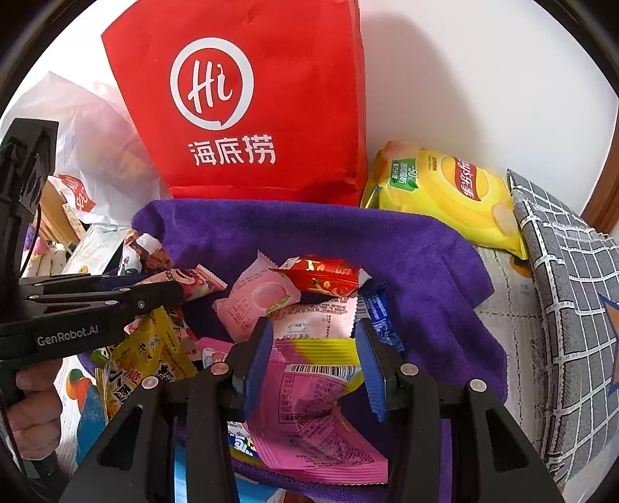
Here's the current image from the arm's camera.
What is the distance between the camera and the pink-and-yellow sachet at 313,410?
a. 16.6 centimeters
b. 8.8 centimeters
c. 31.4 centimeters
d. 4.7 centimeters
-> b
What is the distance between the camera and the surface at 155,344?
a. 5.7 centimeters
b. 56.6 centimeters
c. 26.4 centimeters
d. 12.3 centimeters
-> d
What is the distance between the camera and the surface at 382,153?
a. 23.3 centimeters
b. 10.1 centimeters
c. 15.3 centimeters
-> a
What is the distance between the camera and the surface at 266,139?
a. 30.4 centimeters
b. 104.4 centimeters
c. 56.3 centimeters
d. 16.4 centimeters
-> d
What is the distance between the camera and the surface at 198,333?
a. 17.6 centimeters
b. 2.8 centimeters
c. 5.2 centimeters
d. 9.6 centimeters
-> a
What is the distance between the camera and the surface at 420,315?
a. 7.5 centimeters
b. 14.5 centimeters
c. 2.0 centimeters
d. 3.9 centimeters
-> b
